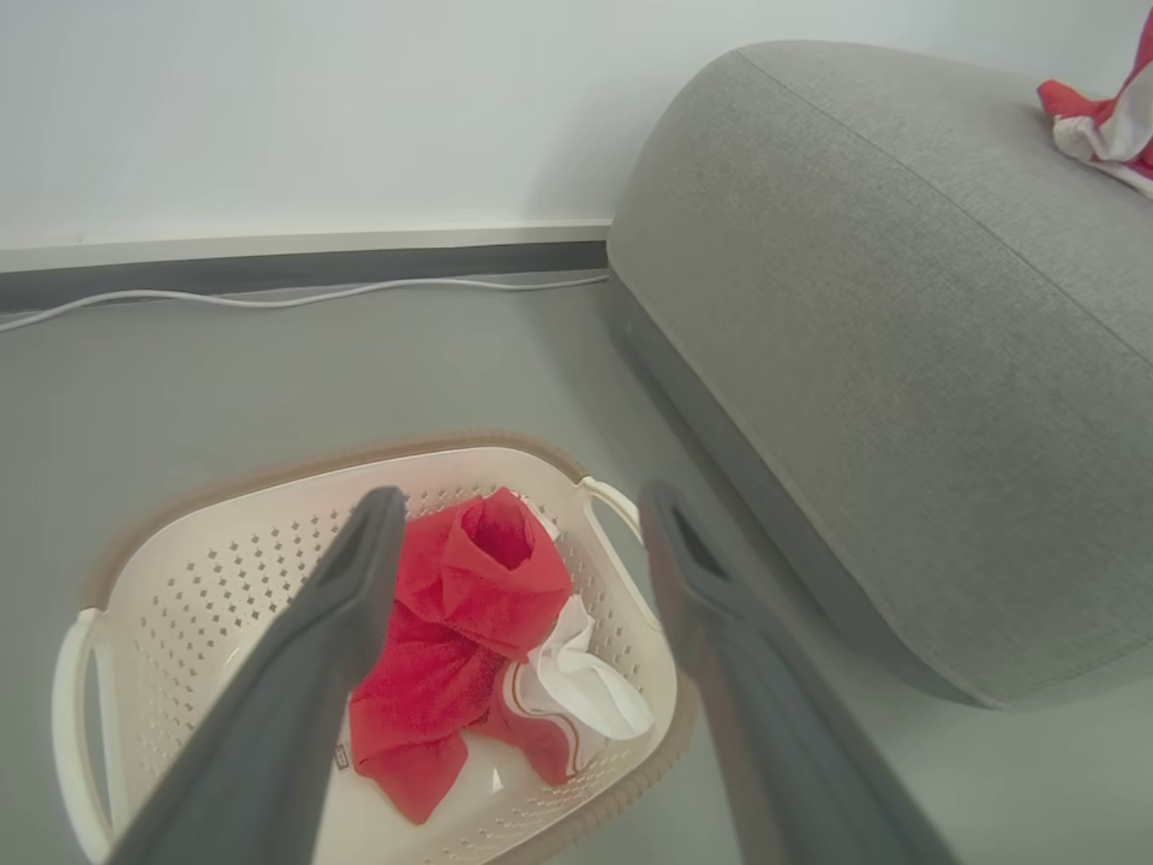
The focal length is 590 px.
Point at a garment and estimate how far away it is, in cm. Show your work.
Position in the image: (481, 590)
Edges: (357, 768), (524, 505)
Span in pixels = √((524 − 357)² + (768 − 505)²) = 312 px
Real span ≈ 19.8 cm
Depth = focal length × real span / span in pixels = 590 × 19.8 / 312 = 37.4 cm
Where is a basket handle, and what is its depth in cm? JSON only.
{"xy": [70, 731], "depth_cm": 22.7}
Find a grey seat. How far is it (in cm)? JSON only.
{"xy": [972, 356], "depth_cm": 34.9}
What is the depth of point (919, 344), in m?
0.373
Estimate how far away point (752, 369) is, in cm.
49.8
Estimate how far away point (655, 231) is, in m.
0.577
